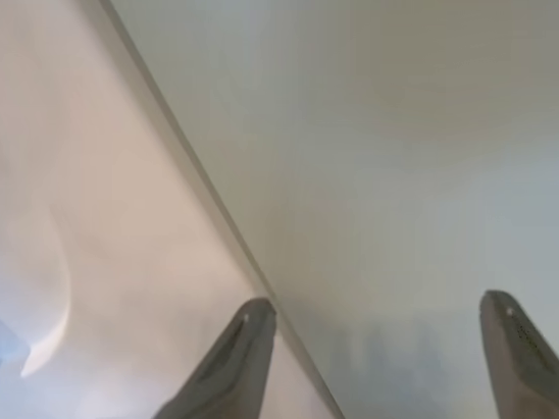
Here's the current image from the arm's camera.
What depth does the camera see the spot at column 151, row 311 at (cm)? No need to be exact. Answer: The spot at column 151, row 311 lies at roughly 32 cm from the camera.
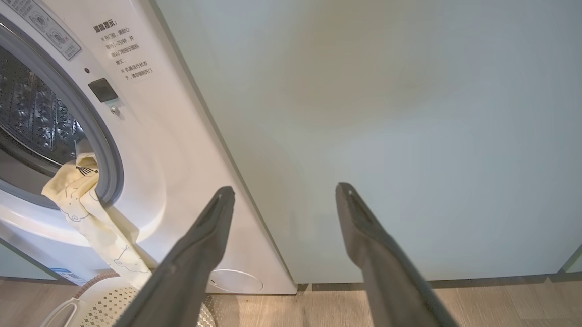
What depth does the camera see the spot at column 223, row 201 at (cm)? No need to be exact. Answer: The spot at column 223, row 201 lies at roughly 9 cm from the camera.
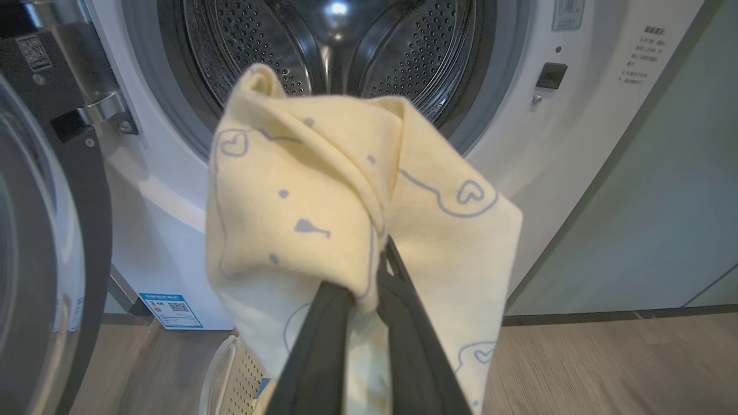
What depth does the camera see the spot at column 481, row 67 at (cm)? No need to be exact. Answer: The spot at column 481, row 67 lies at roughly 27 cm from the camera.
